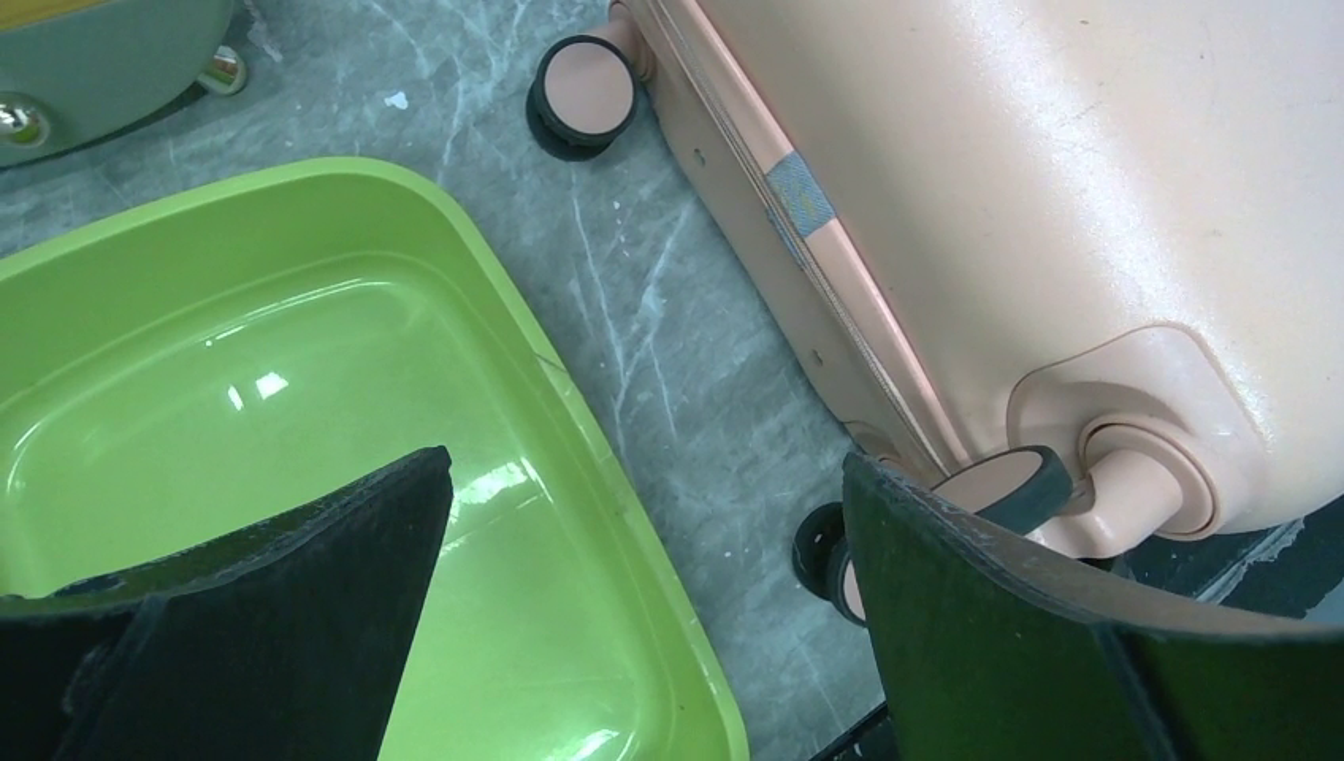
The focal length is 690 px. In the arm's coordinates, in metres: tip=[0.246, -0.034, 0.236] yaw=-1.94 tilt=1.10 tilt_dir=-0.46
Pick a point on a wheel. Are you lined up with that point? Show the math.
Wheel: pixel (580, 94)
Going straight down, the gripper lands at: (590, 498)
Offset right in the picture ≈ -0.013 m
Offset up in the picture ≈ 0.207 m
Picture right, in the arm's axes = (cos(yaw), sin(yaw)) = (cos(-1.94), sin(-1.94)) = (-0.361, -0.933)
Picture up, in the arm's axes = (-sin(yaw), cos(yaw)) = (0.933, -0.361)
Move = offset right * picture right + offset up * picture up = -0.013 * (-0.361, -0.933) + 0.207 * (0.933, -0.361) = (0.198, -0.063) m
Goal = tip + move = (0.246, -0.034) + (0.198, -0.063) = (0.444, -0.097) m
Distance to move = sqrt(0.198^2 + (-0.063)^2) = 0.208 m
Lined up (within 0.02 m)? 0.208 >= 0.02, so no
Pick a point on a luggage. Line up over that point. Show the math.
Luggage: pixel (1019, 186)
Going straight down, the gripper lands at: (590, 498)
Offset right in the picture ≈ 0.115 m
Offset up in the picture ≈ 0.087 m
Picture right, in the arm's axes = (cos(yaw), sin(yaw)) = (cos(-1.94), sin(-1.94)) = (-0.361, -0.933)
Picture up, in the arm's axes = (-sin(yaw), cos(yaw)) = (0.933, -0.361)
Move = offset right * picture right + offset up * picture up = 0.115 * (-0.361, -0.933) + 0.087 * (0.933, -0.361) = (0.040, -0.139) m
Goal = tip + move = (0.246, -0.034) + (0.040, -0.139) = (0.286, -0.173) m
Distance to move = sqrt(0.040^2 + (-0.139)^2) = 0.145 m
Lined up before moving (within 0.02 m)? 0.145 >= 0.02, so no
